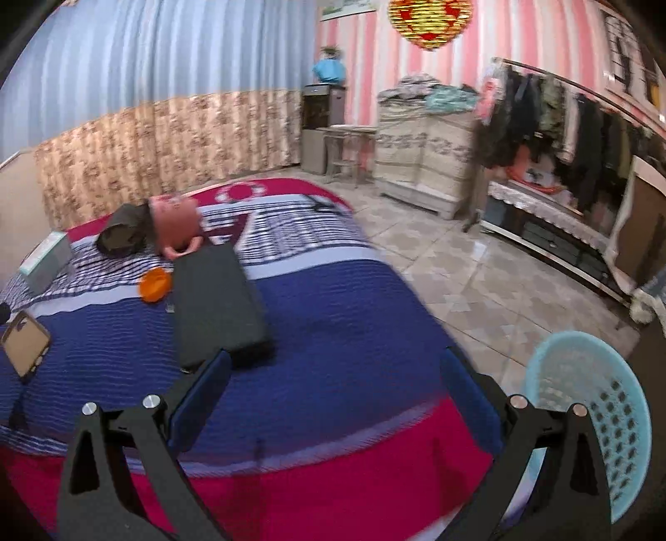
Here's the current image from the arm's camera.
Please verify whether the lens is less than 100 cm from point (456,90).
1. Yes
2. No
2. No
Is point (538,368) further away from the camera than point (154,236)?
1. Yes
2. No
2. No
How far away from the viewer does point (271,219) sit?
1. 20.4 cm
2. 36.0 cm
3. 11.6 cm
2. 36.0 cm
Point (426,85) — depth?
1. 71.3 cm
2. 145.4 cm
2. 145.4 cm
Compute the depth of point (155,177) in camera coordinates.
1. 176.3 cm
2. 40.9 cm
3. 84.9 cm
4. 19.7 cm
1. 176.3 cm
